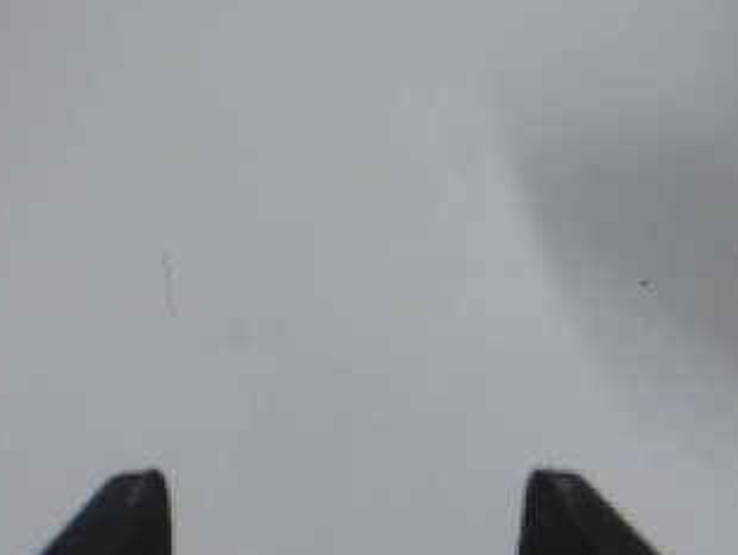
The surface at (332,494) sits 39.7 cm from the camera.
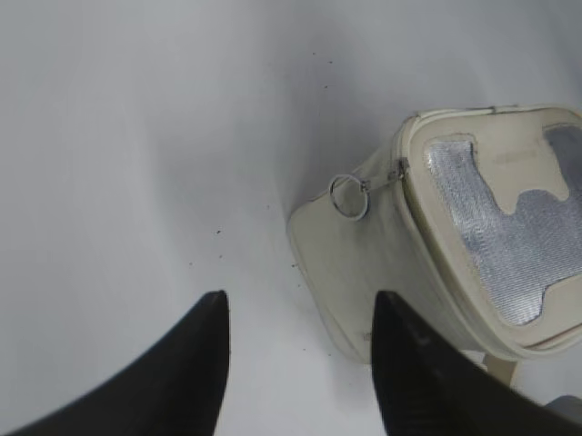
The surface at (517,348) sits 22.5 cm from the camera.
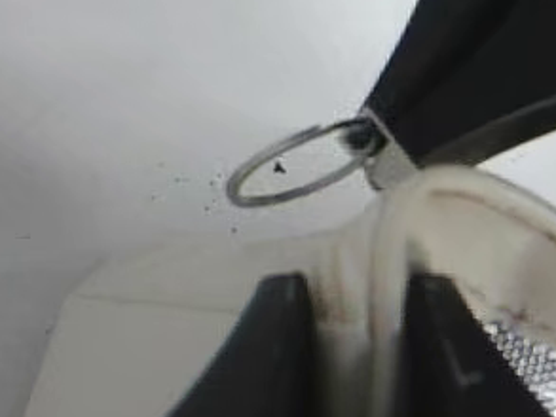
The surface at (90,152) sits 23.7 cm from the camera.
